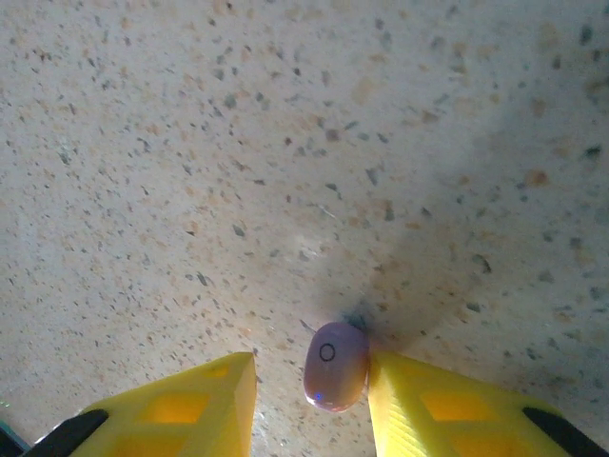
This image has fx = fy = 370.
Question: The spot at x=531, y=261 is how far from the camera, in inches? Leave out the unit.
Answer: 3

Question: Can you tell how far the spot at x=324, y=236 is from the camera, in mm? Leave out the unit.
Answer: 93

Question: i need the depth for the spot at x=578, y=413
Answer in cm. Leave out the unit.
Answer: 8

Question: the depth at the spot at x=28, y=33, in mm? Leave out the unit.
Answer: 123

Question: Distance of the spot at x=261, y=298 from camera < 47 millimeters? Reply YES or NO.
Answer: NO

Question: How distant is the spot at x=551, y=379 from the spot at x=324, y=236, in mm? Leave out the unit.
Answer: 58

